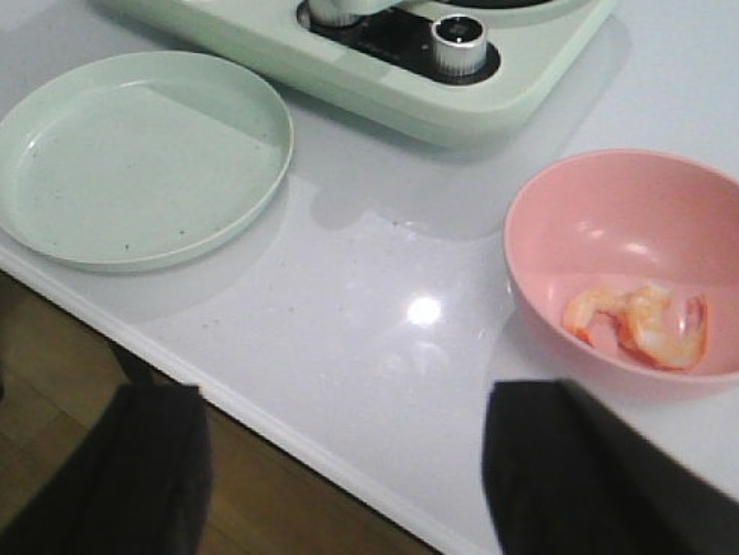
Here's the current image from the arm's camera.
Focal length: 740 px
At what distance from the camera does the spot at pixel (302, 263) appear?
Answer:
41.7 centimeters
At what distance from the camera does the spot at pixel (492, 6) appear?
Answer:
46.1 centimeters
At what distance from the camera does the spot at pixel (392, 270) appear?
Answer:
41.5 centimeters
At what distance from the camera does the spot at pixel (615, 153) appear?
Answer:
38.6 centimeters
